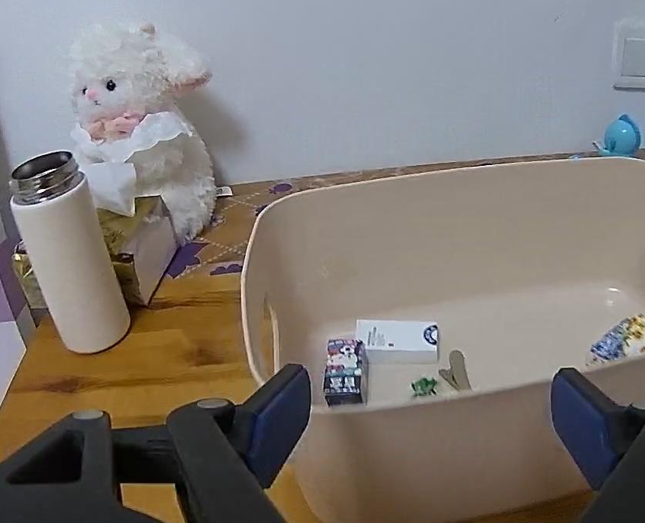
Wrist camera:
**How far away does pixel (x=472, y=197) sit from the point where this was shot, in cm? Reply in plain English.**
From the viewpoint of this photo, pixel (x=472, y=197) is 39.5 cm away.

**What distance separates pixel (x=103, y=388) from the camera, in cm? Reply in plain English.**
The distance between the lens and pixel (x=103, y=388) is 41.5 cm.

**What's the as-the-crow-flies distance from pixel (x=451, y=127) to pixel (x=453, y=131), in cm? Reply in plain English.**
The distance separating pixel (x=451, y=127) and pixel (x=453, y=131) is roughly 0.5 cm.

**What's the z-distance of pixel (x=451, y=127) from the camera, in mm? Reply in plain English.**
Pixel (x=451, y=127) appears at a camera distance of 680 mm.

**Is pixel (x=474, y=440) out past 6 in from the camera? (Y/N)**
Y

